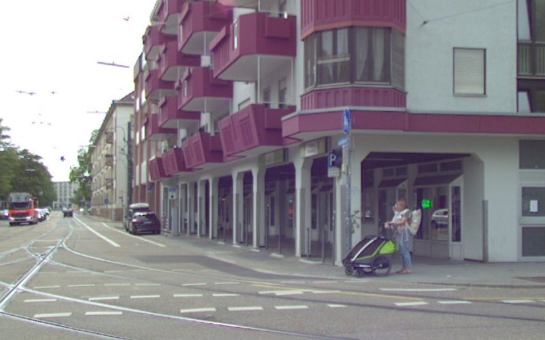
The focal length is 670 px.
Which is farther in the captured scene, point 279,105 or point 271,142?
point 279,105

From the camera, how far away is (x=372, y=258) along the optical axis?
1459 cm

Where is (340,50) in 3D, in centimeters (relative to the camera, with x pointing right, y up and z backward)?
(175, 299, -1760)

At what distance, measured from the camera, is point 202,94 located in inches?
1133

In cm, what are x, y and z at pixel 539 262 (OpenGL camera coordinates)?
(709, -239, -1795)

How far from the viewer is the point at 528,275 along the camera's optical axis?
14.1 metres

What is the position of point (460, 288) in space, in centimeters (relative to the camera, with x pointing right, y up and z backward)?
(343, -210, -1228)

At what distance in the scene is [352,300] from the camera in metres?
10.4

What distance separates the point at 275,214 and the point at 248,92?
10820 mm

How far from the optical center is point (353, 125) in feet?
54.0

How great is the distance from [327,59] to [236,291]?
787 cm

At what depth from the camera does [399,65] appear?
58.5 ft

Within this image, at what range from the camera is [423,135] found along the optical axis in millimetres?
18069

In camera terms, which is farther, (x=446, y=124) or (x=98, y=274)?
(x=446, y=124)

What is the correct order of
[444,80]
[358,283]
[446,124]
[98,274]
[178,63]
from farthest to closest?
1. [178,63]
2. [444,80]
3. [446,124]
4. [98,274]
5. [358,283]

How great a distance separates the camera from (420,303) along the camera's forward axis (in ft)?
32.7

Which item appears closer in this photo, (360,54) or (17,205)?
(360,54)

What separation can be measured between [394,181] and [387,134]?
5.38 metres

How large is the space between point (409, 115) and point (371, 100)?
3.27 feet

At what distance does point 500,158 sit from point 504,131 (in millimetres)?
769

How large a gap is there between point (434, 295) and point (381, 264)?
3.60 m

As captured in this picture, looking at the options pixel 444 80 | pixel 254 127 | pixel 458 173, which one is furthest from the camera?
pixel 254 127

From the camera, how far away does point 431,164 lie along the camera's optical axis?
2201 centimetres
